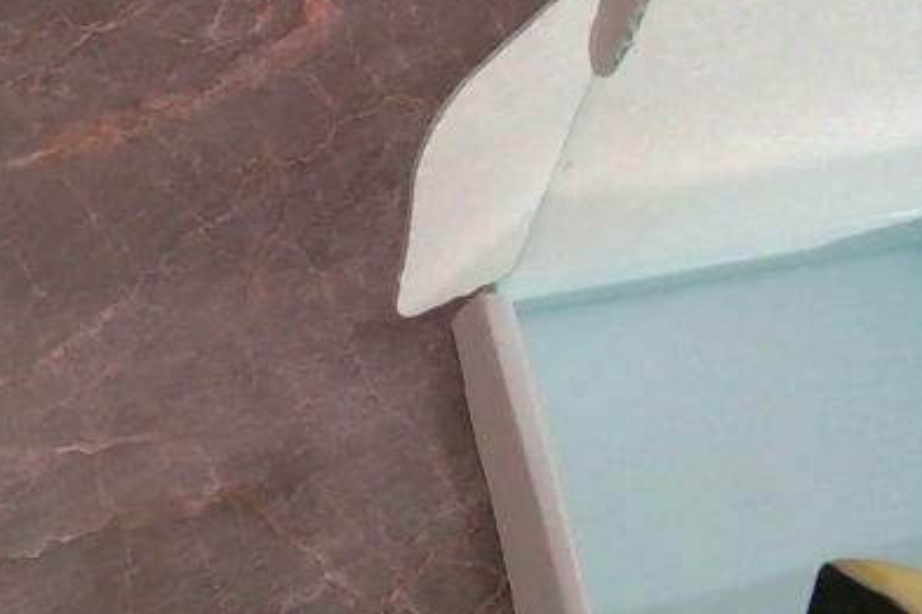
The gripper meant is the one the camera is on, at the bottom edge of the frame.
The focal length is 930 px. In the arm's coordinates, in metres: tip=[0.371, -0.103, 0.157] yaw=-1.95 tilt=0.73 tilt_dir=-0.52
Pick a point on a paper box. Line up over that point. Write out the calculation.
Paper box: at (779, 335)
Spot straight below the gripper: (281, 557)
Offset right in the picture ≈ 0.139 m
Offset up in the picture ≈ 0.057 m
Picture right, in the arm's axes = (cos(yaw), sin(yaw)) = (cos(-1.95), sin(-1.95)) = (-0.370, -0.929)
Picture up, in the arm's axes = (-sin(yaw), cos(yaw)) = (0.929, -0.370)
Move = offset right × picture right + offset up × picture up = 0.139 × (-0.370, -0.929) + 0.057 × (0.929, -0.370) = (0.002, -0.150) m
New position = tip + move = (0.371, -0.103) + (0.002, -0.150) = (0.373, -0.253) m
Distance to move = √(0.002² + (-0.150)²) = 0.150 m
Lined up to begin with (within 0.02 m)? 0.150 ≥ 0.02, so no
